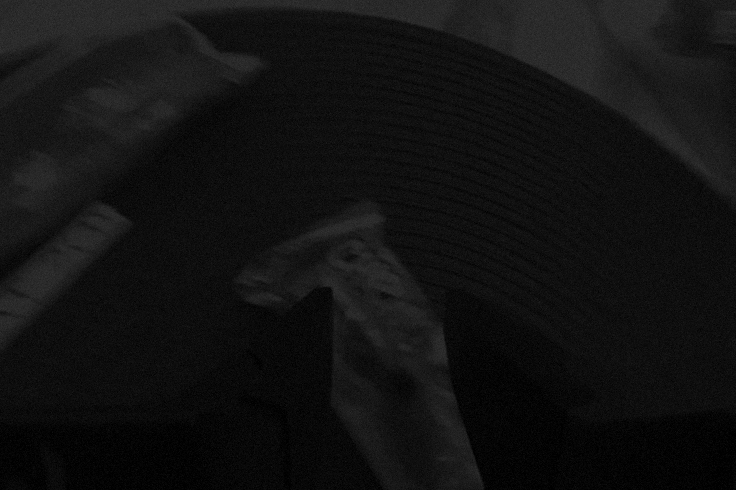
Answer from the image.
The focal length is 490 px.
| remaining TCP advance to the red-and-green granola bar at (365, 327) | 8 millimetres. |
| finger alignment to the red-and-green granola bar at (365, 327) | 5 millimetres to the left, 10 millimetres down. |
